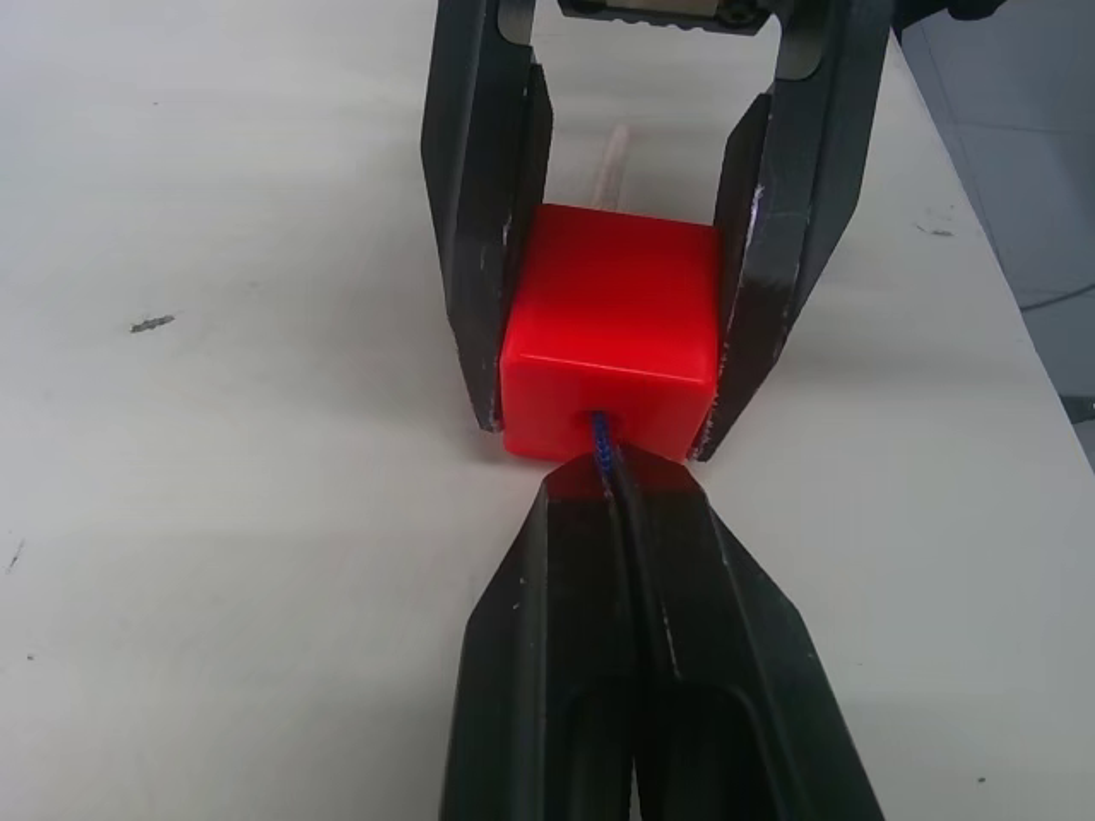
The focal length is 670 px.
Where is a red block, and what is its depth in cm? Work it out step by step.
Location: (613, 317)
Endpoints: (506, 327), (717, 350)
Apparent span = sqrt((717 - 506)^2 + (350 - 327)^2) = 212 px
Physical span ≈ 2.9 cm
Depth = focal length * physical span / apparent span = 670 * 2.9 / 212 = 9.2 cm
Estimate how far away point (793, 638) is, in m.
0.063
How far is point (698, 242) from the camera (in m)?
0.101
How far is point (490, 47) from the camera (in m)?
0.085
